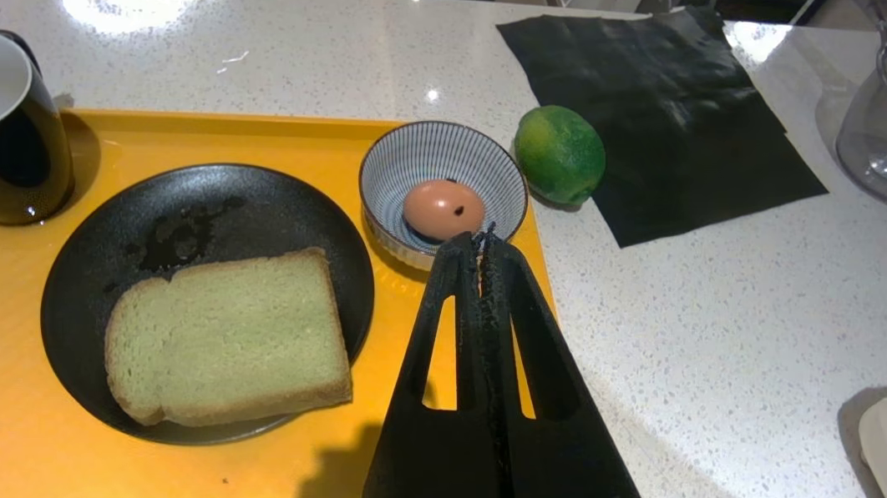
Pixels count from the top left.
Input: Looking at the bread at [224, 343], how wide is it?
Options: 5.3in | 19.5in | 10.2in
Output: 5.3in
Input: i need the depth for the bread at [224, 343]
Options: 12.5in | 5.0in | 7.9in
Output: 12.5in
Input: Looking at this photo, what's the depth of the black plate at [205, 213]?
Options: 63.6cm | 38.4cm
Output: 38.4cm
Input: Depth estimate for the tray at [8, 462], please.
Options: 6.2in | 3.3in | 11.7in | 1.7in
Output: 11.7in
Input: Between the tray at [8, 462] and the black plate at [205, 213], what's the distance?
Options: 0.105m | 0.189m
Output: 0.189m
